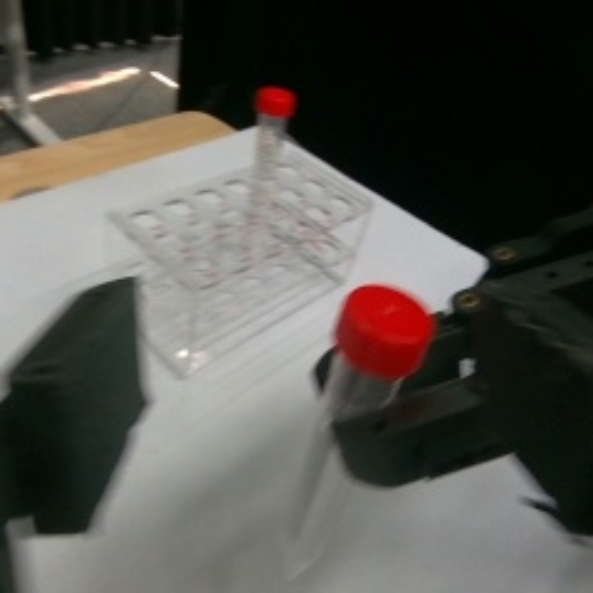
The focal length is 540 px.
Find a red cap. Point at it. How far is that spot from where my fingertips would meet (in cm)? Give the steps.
Where the fingertips would meet: pixel (305, 333), depth: about 11.4 cm
Red cap: pixel (384, 329), depth: about 11.4 cm
Ahead = object depth - fingertip depth = 11.4 - 11.4 = 0.0 cm
Right of the fingertips: about 1.7 cm
Down from the fingertips: about -0.1 cm
Distance = sqrt(ahead^2 + right^2 + down^2) = sqrt(0.0^2 + 1.7^2 + (-0.1)^2) = 1.7 cm
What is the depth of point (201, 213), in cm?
32.2
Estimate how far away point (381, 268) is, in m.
0.43
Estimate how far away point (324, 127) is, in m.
1.24
